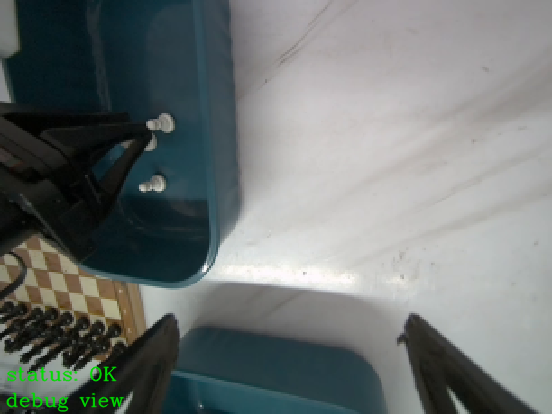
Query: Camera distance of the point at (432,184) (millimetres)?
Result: 172
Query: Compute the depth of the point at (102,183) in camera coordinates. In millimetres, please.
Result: 189
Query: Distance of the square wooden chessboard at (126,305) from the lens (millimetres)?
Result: 285
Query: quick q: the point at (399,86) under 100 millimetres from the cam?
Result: nope
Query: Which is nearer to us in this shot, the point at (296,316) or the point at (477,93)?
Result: point at (477,93)
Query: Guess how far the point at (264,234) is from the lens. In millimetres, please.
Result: 226
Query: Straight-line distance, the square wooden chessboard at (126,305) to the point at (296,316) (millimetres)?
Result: 199
